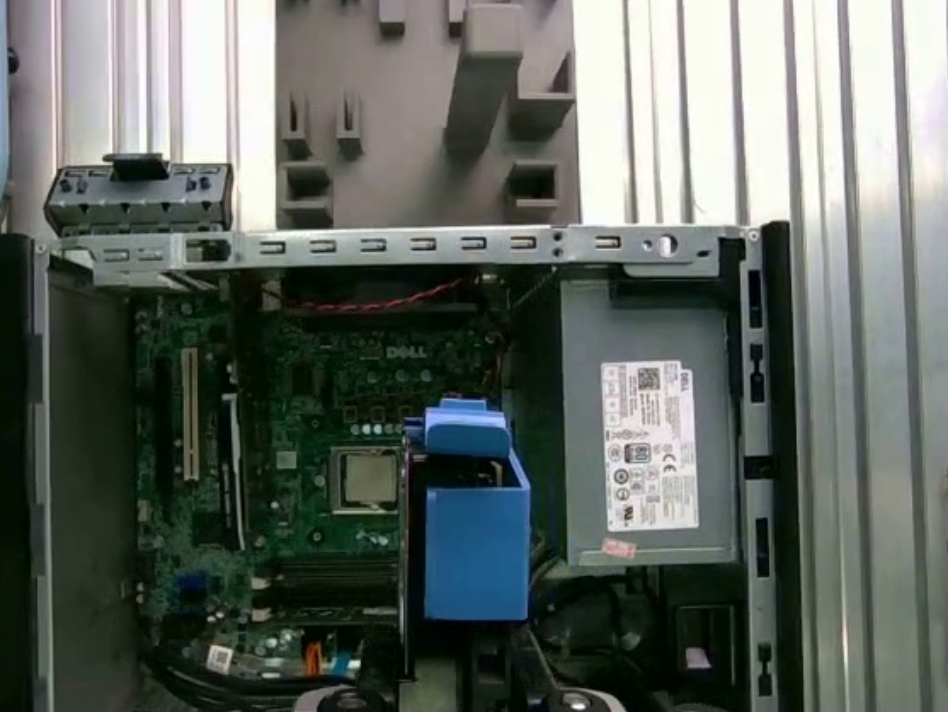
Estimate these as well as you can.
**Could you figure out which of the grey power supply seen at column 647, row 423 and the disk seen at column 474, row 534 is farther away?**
the grey power supply

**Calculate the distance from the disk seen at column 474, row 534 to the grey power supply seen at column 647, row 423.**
20.6 centimeters

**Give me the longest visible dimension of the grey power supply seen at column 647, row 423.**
12.0 centimeters

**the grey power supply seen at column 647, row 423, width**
7.7 centimeters

